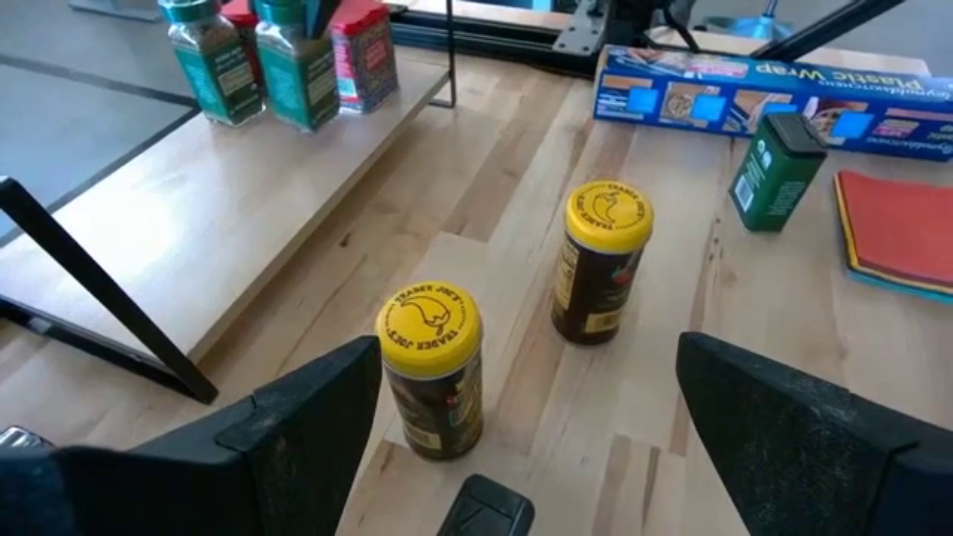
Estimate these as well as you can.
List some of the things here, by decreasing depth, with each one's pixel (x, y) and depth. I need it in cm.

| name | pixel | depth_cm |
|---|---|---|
| red spice container | [365, 64] | 43.8 |
| green-lidded glass jar | [210, 54] | 39.7 |
| red cloth | [904, 230] | 39.7 |
| green spice tin | [785, 154] | 35.9 |
| yellow-lidded spice jar | [608, 224] | 26.3 |
| yellow-lidded spice jar | [429, 334] | 21.2 |

